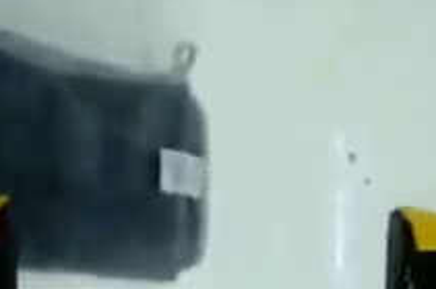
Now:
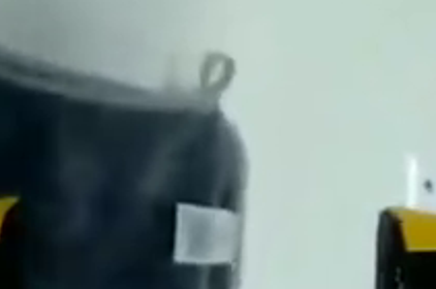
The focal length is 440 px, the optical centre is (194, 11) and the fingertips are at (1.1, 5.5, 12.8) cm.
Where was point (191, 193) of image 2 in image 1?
[168, 142]
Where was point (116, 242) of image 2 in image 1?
[109, 183]
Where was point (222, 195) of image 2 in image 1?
[191, 148]
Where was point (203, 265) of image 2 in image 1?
[182, 195]
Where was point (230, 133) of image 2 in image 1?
[196, 101]
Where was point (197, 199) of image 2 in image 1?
[174, 146]
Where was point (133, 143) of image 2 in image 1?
[124, 105]
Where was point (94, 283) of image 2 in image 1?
[92, 215]
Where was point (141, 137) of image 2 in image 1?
[130, 100]
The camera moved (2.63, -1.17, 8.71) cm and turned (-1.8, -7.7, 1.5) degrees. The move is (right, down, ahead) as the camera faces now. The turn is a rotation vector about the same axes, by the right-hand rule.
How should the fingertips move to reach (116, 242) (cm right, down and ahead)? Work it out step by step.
Match in image 1: (109, 183)
Lens distortion: too large to triangulate
Estimated depth: about 19.4 cm
Right of the camera: about -3.8 cm
Down from the camera: about 11.5 cm
Offset = (right, down, depth) - fingertips = (-3.8, 11.5, 19.4) - (1.1, 5.5, 12.8) = (-4.9, 6.0, 6.6) cm
Would closing now pinch that exact spot? no
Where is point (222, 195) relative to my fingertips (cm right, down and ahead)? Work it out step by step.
Match in image 1: (191, 148)
Lens distortion: too large to triangulate
Estimated depth: about 22.1 cm
Right of the camera: about 1.5 cm
Down from the camera: about 9.9 cm
Offset = (right, down, depth) - fingertips = (1.5, 9.9, 22.1) - (1.1, 5.5, 12.8) = (0.4, 4.4, 9.3) cm
Would closing now pinch that exact spot? no
